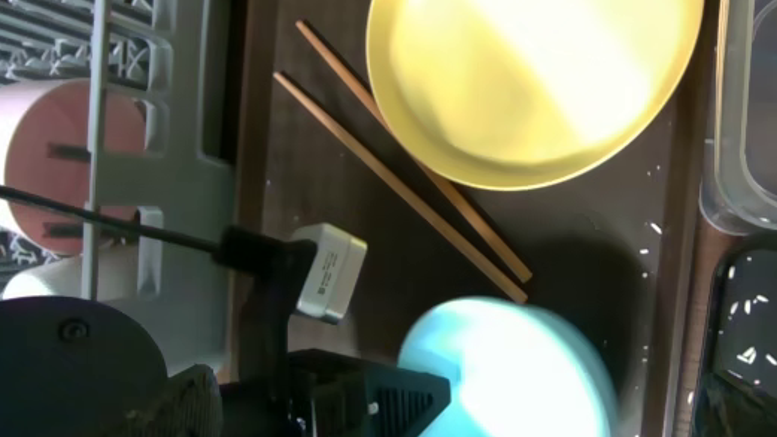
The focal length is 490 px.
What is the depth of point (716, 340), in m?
0.240
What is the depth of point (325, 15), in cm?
33.3
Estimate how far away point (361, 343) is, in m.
0.326
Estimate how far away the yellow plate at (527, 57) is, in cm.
27.8
